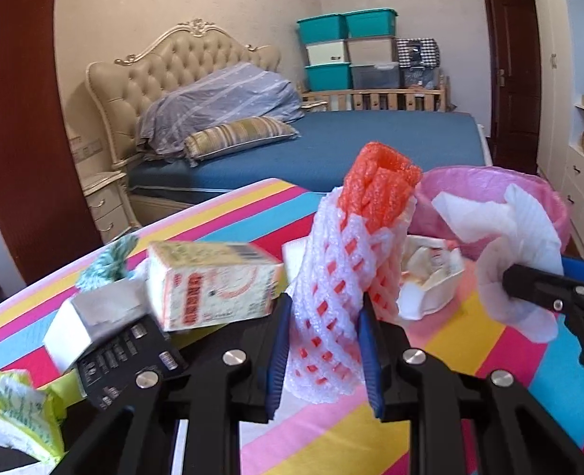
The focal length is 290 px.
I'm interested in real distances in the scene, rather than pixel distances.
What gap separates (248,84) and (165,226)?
1.738 m

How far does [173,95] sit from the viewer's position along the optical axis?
1.518 meters

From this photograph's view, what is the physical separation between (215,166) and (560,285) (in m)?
1.297

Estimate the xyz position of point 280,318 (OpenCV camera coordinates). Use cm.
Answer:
(-0.4, 2.9, 10.2)

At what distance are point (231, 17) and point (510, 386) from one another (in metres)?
3.108

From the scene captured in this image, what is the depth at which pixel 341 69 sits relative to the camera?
299.7cm

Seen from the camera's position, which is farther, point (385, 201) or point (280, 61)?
point (280, 61)

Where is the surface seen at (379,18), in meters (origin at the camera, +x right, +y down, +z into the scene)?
(0.878, -2.378, 2.434)

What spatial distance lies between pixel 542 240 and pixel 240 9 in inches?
125.93

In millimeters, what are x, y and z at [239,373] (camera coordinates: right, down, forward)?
(-15, 37, 74)

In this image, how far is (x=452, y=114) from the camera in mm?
1766

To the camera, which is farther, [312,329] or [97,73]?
[97,73]

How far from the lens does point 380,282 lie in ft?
0.338

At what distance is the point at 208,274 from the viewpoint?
0.645 ft

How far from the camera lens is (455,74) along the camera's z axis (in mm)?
2961

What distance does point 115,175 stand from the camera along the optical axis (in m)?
1.454

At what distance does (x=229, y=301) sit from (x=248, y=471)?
0.125 m

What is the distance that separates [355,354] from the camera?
10.9 cm

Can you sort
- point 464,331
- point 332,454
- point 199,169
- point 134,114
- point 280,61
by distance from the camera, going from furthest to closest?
point 280,61 > point 134,114 > point 199,169 > point 464,331 > point 332,454

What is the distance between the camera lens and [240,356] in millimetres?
79

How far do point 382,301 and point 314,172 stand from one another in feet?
2.992

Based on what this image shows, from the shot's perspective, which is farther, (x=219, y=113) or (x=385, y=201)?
(x=219, y=113)

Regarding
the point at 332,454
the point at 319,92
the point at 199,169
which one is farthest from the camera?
the point at 319,92
